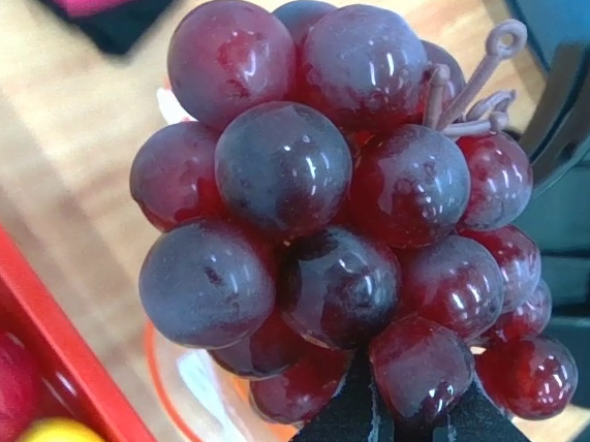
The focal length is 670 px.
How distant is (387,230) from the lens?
0.393 feet

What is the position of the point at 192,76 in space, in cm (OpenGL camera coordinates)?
(-1.7, 2.5, -12.4)

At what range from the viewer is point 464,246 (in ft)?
0.400

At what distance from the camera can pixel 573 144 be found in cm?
21.6

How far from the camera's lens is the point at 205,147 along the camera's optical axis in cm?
12.7

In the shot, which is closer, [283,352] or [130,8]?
[283,352]

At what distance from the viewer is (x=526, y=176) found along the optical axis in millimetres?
133

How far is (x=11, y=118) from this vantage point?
44.3 cm

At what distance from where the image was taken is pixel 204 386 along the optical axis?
451 millimetres

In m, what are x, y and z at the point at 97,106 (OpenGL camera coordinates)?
(-0.122, 0.072, -0.464)

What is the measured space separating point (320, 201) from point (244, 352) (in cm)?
3.5

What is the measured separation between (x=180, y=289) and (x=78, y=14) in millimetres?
374

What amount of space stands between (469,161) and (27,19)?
400mm

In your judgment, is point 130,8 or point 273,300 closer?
point 273,300

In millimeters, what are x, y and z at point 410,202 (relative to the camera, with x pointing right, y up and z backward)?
(20, 3, -116)

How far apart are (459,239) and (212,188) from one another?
0.152 ft

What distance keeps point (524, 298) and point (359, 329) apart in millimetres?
38

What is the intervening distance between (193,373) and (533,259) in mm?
349

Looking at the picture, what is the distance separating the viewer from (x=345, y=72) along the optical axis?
12.0cm

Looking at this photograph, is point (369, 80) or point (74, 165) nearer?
point (369, 80)

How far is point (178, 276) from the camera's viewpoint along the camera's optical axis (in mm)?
116
